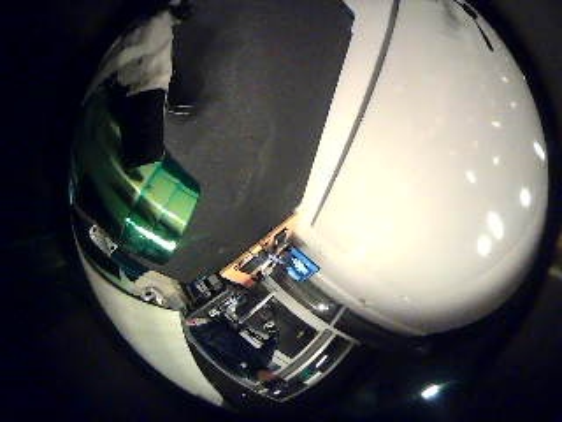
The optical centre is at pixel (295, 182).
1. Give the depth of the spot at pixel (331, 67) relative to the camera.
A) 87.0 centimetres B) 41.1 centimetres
B) 41.1 centimetres
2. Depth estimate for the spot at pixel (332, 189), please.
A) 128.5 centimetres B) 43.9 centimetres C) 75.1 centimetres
C) 75.1 centimetres
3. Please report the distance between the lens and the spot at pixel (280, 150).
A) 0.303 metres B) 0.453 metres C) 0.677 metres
B) 0.453 metres
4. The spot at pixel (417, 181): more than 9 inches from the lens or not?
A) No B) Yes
B) Yes
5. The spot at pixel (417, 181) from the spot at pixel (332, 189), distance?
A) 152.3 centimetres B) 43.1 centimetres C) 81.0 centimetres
B) 43.1 centimetres
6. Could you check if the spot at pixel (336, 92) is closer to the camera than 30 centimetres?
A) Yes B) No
B) No
